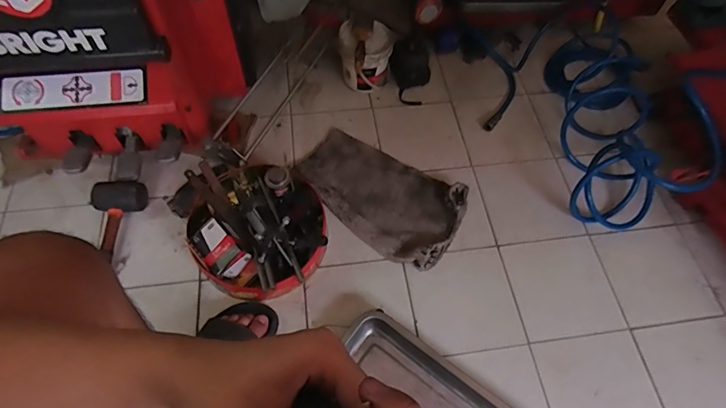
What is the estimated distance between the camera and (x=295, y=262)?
79.4 centimetres

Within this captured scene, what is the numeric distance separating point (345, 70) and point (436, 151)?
29.5cm

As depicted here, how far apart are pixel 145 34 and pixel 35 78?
0.702 feet

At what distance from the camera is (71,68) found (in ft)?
2.46

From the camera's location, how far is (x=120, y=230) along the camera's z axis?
34.92 inches

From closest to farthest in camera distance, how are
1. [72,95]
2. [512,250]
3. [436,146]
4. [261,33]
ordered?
1. [72,95]
2. [512,250]
3. [436,146]
4. [261,33]

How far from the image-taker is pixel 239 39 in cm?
91.2

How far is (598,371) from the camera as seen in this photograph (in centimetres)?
78.8

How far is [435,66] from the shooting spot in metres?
1.17

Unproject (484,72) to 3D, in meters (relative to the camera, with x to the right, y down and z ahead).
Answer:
(0.320, -0.346, 1.177)

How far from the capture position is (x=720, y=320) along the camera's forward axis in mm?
846

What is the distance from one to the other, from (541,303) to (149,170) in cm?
84.4

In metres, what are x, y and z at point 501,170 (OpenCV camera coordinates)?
(0.312, -0.076, 1.004)

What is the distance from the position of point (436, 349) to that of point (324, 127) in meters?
0.56

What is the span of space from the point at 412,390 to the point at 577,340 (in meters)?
0.32

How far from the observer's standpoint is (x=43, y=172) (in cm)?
95.2

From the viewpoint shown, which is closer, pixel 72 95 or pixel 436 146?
pixel 72 95

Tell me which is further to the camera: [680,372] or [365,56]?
[365,56]

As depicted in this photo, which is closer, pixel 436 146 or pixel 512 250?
pixel 512 250

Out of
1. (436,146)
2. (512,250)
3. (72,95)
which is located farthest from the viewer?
(436,146)

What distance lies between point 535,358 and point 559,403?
0.260ft

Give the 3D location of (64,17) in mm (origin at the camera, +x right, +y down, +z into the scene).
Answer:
(-451, -283, 675)

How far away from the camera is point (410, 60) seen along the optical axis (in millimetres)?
1053
